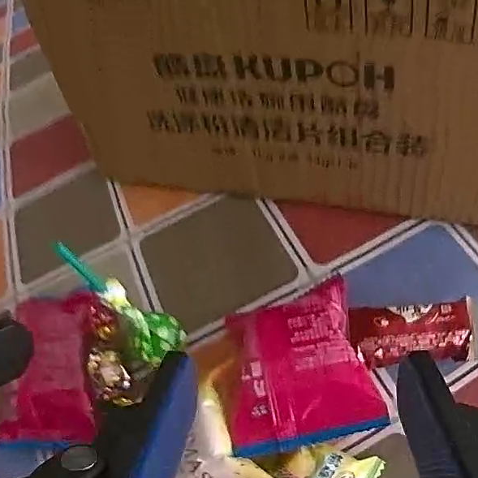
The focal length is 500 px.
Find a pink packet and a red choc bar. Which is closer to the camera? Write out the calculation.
Pink packet: at (305, 388), depth ≈ 17.2 cm
Red choc bar: at (386, 333), depth ≈ 19.3 cm
Comparison: 17.2 < 19.3
Answer: pink packet
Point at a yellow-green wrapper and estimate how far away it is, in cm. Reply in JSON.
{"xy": [328, 476], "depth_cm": 16.5}
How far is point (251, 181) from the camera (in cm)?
25.4
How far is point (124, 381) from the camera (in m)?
0.196
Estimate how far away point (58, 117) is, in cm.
34.6
